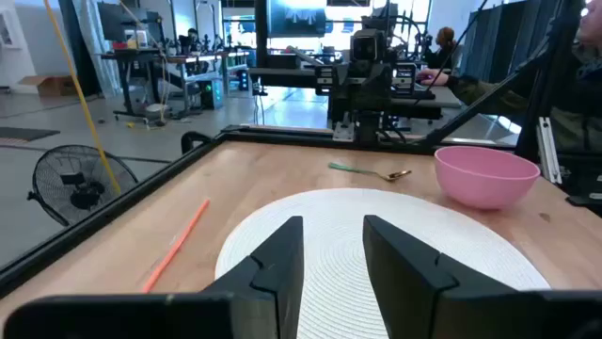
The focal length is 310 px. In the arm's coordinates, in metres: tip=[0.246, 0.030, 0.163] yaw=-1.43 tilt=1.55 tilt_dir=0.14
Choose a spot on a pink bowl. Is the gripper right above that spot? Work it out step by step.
Pink bowl: at (485, 177)
Where the gripper would land: below the picture
Error right in the picture ≈ 0.249 m
Error up in the picture ≈ 0.305 m
Picture right, in the arm's axes = (cos(yaw), sin(yaw)) = (cos(-1.43), sin(-1.43)) = (0.140, -0.990)
Picture up, in the arm's axes = (-sin(yaw), cos(yaw)) = (0.990, 0.140)
Move = error right · picture right + error up · picture up = 0.249 · (0.140, -0.990) + 0.305 · (0.990, 0.140) = (0.337, -0.204) m
Target = tip + move = (0.246, 0.030) + (0.337, -0.204) = (0.583, -0.174) m
Distance to move = √(0.337² + (-0.204)²) = 0.394 m
Lined up (within 0.02 m)? 0.394 ≥ 0.02, so no
